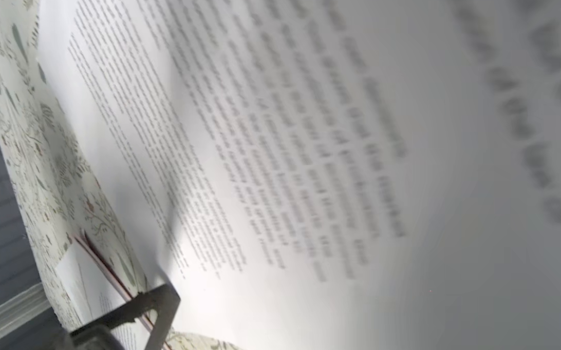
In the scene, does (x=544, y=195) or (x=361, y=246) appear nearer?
(x=544, y=195)

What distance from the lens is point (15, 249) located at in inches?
27.64

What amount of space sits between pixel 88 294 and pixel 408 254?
438mm

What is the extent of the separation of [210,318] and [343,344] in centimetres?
9.5

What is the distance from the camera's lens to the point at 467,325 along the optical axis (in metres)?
0.09

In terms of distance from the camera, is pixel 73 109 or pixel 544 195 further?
pixel 73 109

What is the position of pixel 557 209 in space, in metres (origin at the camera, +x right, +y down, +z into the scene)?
(0.051, 0.006, 0.070)

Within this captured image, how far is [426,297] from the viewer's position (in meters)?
0.10

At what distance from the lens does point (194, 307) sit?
20.3 cm

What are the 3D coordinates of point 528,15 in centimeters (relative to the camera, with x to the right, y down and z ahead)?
(4.1, -2.5, 6.1)

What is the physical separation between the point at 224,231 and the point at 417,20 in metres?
0.11

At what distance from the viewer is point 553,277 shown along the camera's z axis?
75 millimetres

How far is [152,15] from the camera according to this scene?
0.13 meters

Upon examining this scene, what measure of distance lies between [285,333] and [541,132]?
11.7 cm

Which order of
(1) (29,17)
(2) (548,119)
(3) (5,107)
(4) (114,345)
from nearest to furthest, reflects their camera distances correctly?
(2) (548,119) → (4) (114,345) → (1) (29,17) → (3) (5,107)

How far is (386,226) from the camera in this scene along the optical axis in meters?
0.10

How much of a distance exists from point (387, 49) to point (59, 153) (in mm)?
298

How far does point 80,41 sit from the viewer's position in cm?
17.5

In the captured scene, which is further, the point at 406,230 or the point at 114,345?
the point at 114,345

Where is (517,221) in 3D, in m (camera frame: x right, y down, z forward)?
(0.047, 0.008, 0.075)

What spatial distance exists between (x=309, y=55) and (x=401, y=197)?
41mm

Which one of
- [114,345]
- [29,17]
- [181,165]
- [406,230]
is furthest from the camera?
[29,17]

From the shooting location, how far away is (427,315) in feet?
0.32
